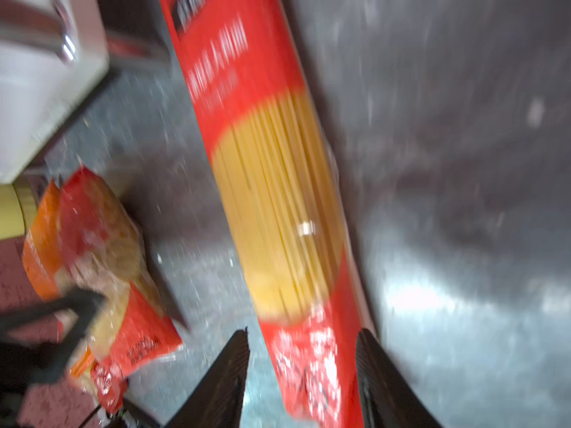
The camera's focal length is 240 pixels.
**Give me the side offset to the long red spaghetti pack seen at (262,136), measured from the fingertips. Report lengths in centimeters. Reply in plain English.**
Laterally, the long red spaghetti pack seen at (262,136) lies away from the gripper tips by 1.7 cm left.

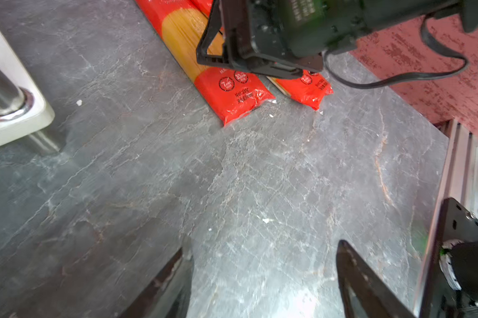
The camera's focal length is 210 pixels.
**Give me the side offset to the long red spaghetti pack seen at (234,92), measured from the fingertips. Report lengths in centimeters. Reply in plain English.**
Laterally, the long red spaghetti pack seen at (234,92) lies away from the gripper tips by 3.7 cm left.

